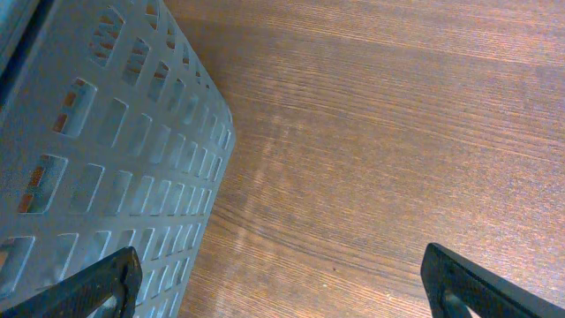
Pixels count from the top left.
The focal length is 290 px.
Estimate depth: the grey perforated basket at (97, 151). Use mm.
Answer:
About 148 millimeters
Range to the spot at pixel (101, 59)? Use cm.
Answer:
About 13.6 centimeters
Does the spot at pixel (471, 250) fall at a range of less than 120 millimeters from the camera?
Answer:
No
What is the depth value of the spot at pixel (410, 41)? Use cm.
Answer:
About 35.1 centimeters
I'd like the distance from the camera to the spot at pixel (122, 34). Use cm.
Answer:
About 14.4 centimeters
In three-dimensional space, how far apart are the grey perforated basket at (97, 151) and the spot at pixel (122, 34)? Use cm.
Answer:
About 6.1 centimeters
